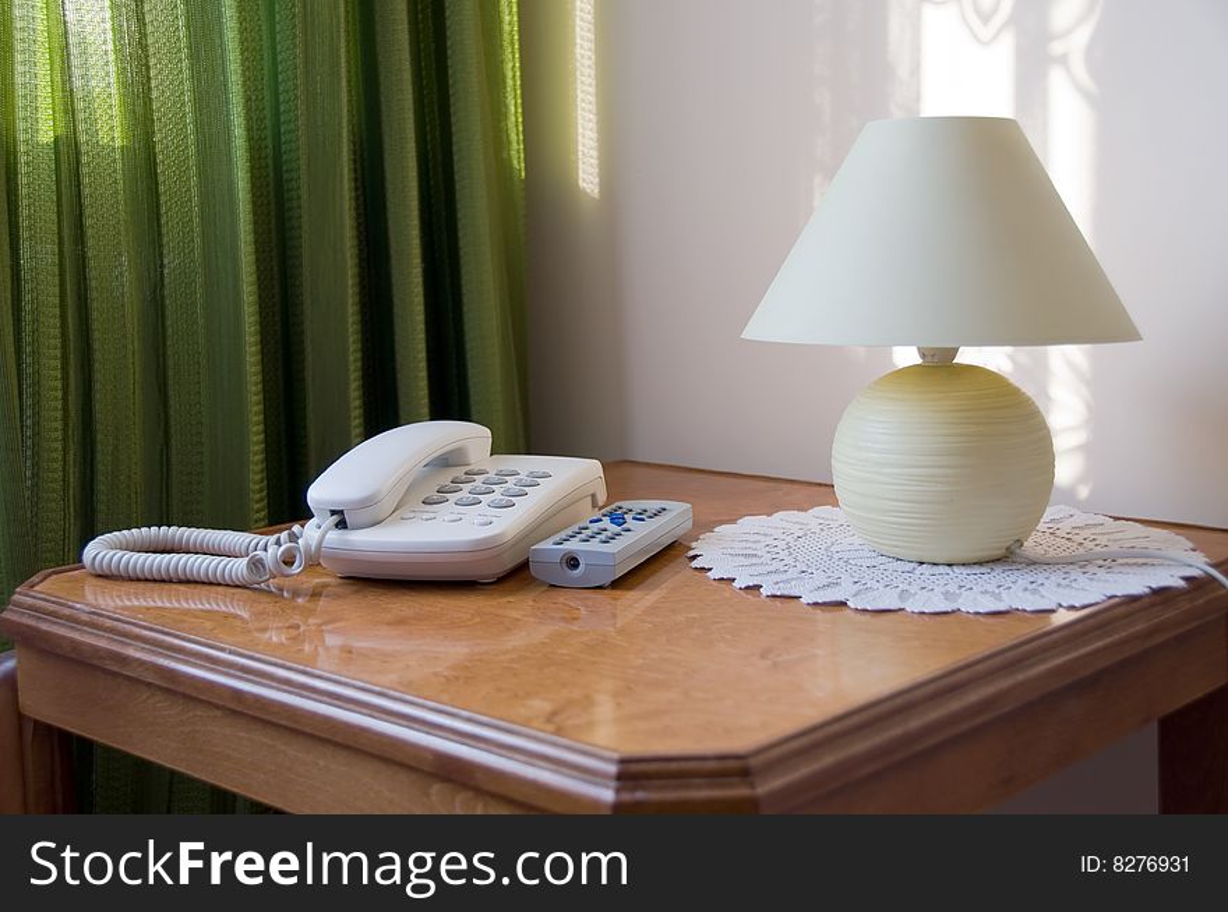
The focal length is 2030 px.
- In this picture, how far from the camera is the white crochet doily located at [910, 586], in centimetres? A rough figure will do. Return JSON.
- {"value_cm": 115}
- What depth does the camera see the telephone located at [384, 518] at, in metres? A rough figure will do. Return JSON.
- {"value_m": 1.22}
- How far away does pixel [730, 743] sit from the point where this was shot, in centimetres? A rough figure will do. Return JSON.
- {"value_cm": 93}
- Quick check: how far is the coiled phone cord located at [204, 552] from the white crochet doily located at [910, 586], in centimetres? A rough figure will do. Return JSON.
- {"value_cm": 44}
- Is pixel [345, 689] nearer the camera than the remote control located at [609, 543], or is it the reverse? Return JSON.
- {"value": "pixel [345, 689]"}
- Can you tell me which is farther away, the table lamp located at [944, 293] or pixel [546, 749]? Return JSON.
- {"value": "table lamp located at [944, 293]"}
